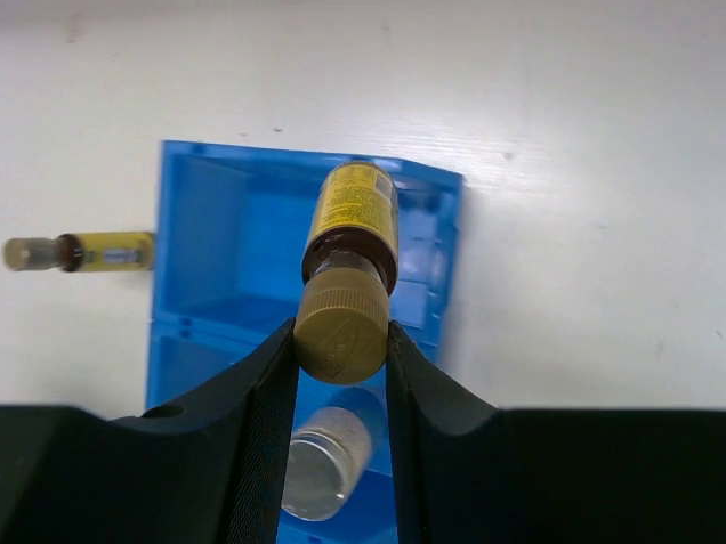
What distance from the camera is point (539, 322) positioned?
0.391 m

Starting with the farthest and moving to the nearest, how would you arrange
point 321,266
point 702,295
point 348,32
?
point 348,32
point 702,295
point 321,266

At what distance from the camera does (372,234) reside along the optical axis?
164 mm

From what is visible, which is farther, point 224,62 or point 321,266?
point 224,62

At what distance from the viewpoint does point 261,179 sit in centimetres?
46.0

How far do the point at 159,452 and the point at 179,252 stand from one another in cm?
37.0

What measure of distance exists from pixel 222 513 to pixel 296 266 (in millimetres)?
395

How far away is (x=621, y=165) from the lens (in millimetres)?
363

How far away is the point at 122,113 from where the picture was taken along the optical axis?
1.673 feet

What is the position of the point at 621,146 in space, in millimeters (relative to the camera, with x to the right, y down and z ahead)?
(211, -102, 362)

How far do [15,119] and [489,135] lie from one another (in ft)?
1.899

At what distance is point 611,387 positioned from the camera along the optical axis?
377 mm

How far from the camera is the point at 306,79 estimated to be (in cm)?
44.0

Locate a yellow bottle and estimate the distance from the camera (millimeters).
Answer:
(352,211), 174 millimeters

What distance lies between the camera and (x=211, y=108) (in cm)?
47.4

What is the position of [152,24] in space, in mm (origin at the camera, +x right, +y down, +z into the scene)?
(-231, -272, 489)

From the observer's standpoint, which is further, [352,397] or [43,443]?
[352,397]

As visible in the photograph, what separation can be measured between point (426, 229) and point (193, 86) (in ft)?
0.974
